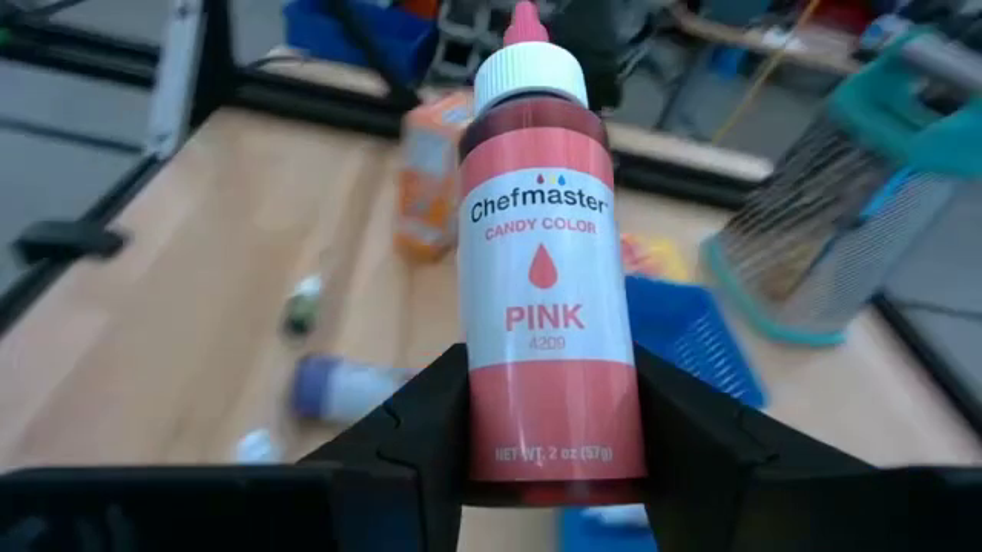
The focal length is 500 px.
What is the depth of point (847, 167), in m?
0.401
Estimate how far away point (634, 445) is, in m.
0.081
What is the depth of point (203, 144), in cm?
45.8
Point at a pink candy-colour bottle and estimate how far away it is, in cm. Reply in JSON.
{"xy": [557, 446], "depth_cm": 7.7}
